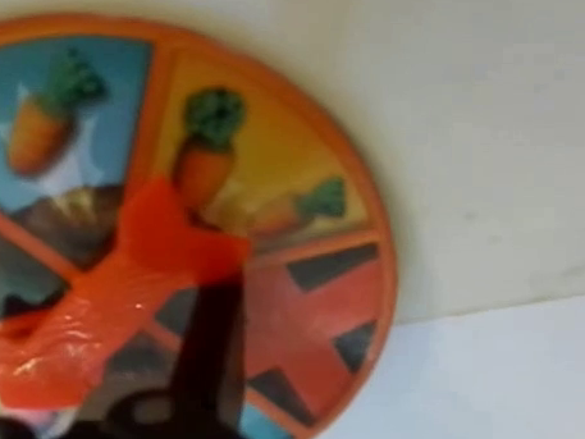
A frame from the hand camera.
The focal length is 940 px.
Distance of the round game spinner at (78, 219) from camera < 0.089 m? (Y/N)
N
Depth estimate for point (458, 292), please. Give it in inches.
6.6 in
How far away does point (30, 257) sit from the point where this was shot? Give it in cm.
15.4 cm
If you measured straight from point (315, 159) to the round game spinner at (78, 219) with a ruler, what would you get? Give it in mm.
39 mm
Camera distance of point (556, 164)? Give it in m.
0.154 m
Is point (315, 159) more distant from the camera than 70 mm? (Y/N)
Y
